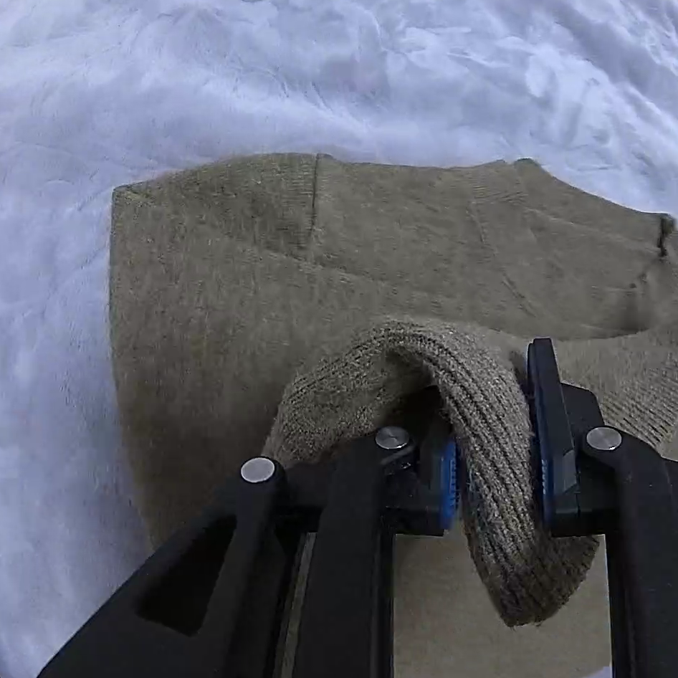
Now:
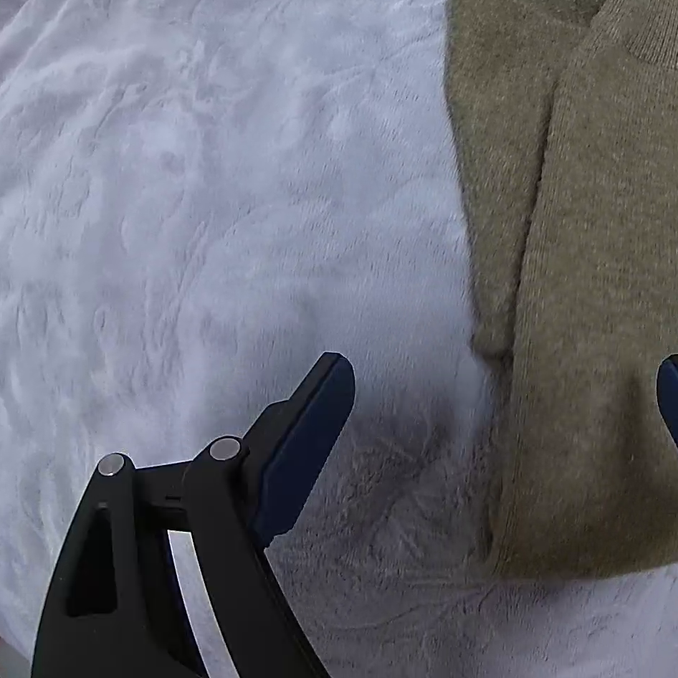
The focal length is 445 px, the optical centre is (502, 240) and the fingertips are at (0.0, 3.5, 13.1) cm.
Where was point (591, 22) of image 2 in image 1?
[265, 235]
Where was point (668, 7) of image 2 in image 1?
[367, 205]
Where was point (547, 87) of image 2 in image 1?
[204, 330]
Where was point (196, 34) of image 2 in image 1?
out of view
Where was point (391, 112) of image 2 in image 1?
[61, 360]
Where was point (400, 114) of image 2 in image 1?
[68, 363]
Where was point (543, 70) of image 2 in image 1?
[201, 309]
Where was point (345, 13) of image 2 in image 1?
[23, 219]
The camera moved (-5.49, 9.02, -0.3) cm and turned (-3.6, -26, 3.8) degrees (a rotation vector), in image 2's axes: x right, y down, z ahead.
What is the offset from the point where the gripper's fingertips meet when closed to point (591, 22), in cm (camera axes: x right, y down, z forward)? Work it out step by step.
Match in image 1: (265, 235)
Lens distortion: too large to triangulate
Depth by eye ~ 17.3 cm
Right of the camera ~ 3.9 cm
Down from the camera ~ -9.4 cm
From the fingertips = (right, down, depth) - fingertips = (3.9, -9.4, 17.3) - (0.0, 3.5, 13.1) = (3.9, -12.9, 4.2) cm
Would closing now pinch that exact spot? no
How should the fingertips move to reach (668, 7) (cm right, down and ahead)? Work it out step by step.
Match in image 1: (367, 205)
Lens distortion: too large to triangulate
Depth by eye ~ 18.3 cm
Right of the camera ~ 8.0 cm
Down from the camera ~ -11.3 cm
From the fingertips = (right, down, depth) - fingertips = (8.0, -11.3, 18.3) - (0.0, 3.5, 13.1) = (8.0, -14.8, 5.2) cm
Would closing now pinch that exact spot? no
